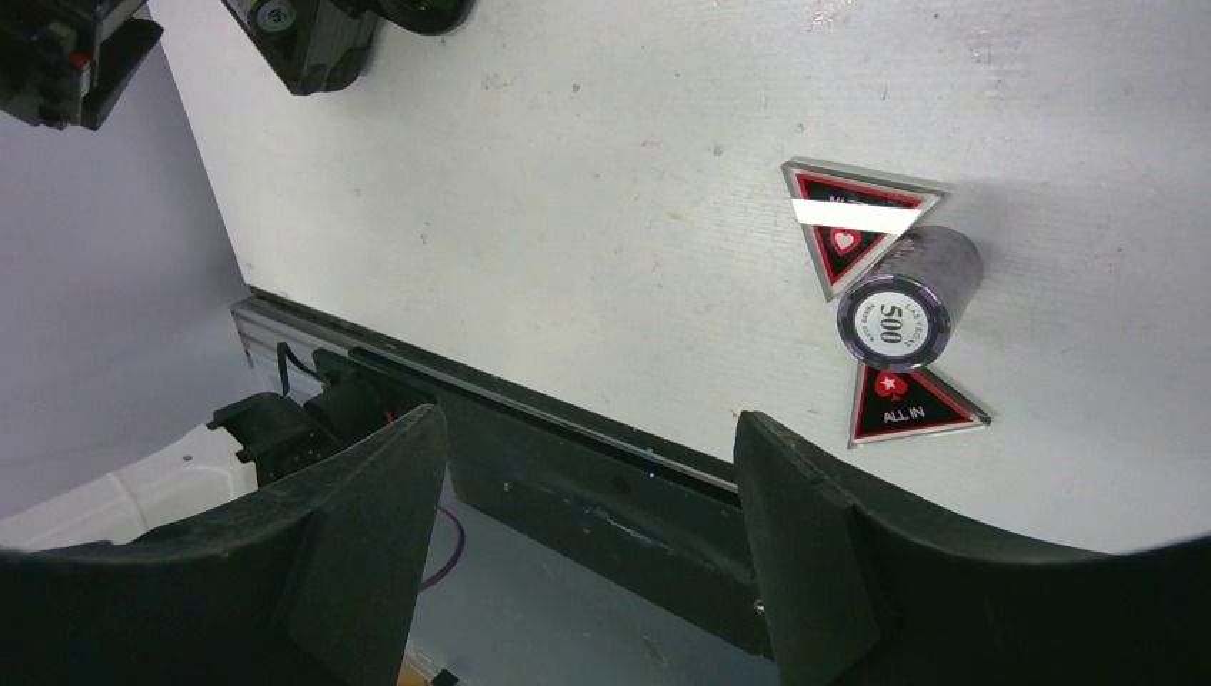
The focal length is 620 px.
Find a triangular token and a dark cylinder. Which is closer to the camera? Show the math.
Triangular token: pixel (906, 403), depth ≈ 30.3 cm
Dark cylinder: pixel (901, 306), depth ≈ 22.5 cm
Compare the depths: 22.5 < 30.3
Closer: dark cylinder
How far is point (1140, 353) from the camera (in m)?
0.24
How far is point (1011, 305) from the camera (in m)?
0.26
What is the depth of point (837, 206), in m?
0.28
